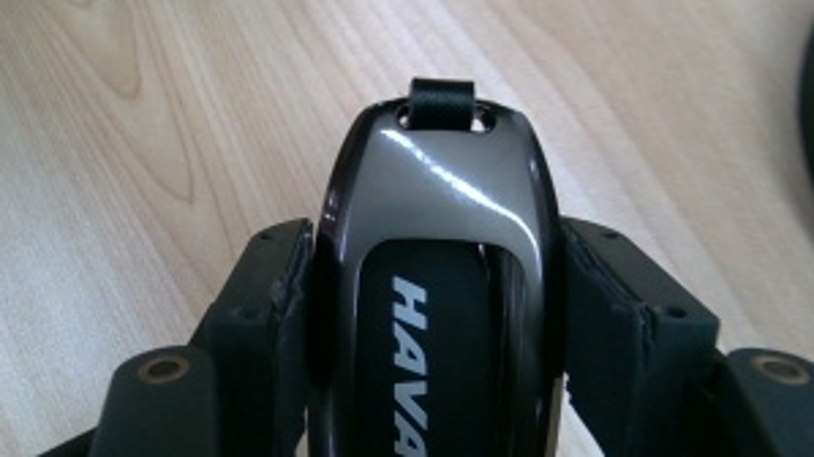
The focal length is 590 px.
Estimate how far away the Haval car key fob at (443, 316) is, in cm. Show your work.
True size ≈ 3.4 cm
Edge pixels: (311, 316), (556, 316)
Size in pixels = 556 - 311 = 245 px
Distance from the camera = focal length × true size / size in pixels = 590 × 3.4 / 245 = 8.2 cm
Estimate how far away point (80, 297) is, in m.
0.183
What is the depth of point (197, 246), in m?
0.183
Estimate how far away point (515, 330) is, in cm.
7.9
